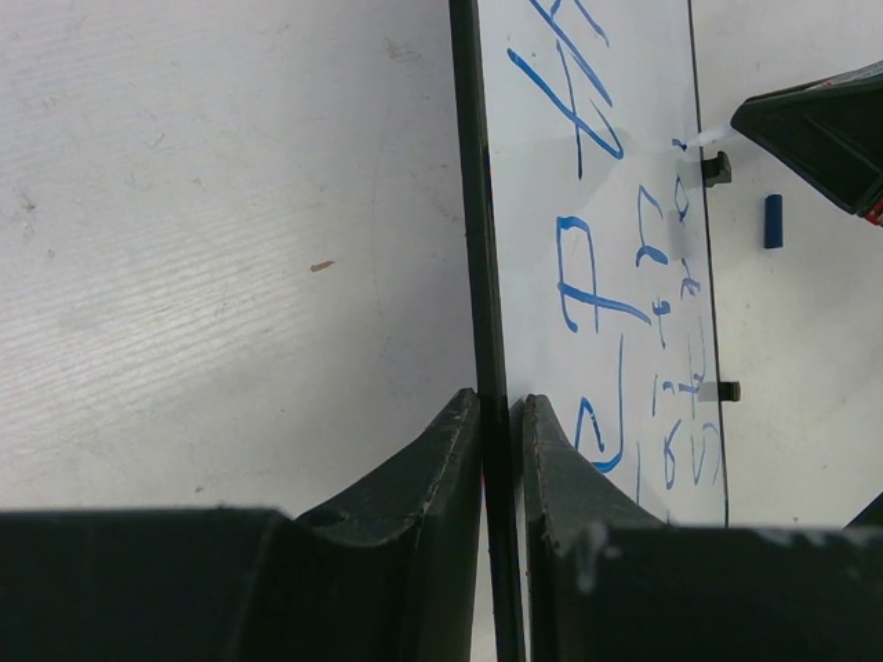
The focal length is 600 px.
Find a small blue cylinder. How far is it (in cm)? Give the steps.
Location: (773, 224)
Edges: (774, 195), (774, 248)
Apparent size = 248 − 195 = 53 px
Real size ≈ 4.1 cm
Distance = focal length × real size / apparent size = 600 × 4.1 / 53 = 46.4 cm
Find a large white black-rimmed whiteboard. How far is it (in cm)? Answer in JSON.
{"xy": [598, 200], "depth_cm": 20.7}
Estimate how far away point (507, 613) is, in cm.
12.7
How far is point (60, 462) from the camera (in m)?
0.261
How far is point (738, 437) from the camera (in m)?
0.436
